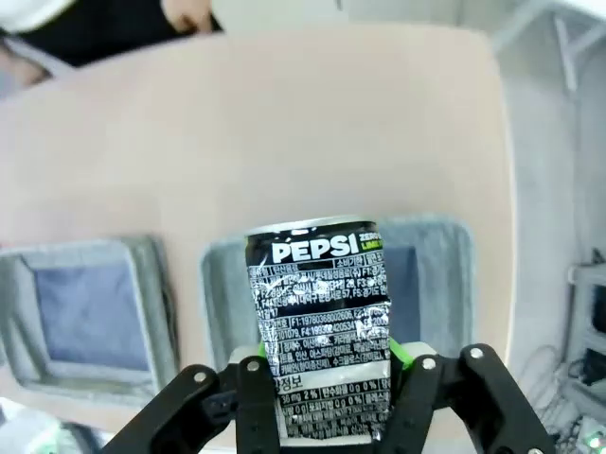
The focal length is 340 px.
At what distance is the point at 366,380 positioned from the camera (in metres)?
0.11

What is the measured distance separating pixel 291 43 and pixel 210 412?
0.44m

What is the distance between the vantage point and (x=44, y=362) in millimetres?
430

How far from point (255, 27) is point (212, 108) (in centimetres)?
113.4

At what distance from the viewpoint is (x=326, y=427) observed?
107 millimetres

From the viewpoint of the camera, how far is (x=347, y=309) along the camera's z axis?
10.6cm

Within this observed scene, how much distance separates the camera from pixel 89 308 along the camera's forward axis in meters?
0.43

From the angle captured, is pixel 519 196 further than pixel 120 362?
Yes

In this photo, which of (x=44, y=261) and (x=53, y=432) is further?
(x=53, y=432)

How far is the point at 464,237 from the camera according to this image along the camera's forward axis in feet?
1.08

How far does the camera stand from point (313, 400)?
0.349 feet

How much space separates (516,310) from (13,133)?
5.655 ft

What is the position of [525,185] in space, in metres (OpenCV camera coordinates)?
(0.952, -0.212, 1.244)

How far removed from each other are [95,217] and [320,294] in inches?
17.48

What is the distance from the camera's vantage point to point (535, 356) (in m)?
1.26

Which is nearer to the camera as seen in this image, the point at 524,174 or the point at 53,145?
the point at 53,145

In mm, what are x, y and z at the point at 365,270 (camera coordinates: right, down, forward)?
(20, 11, 107)
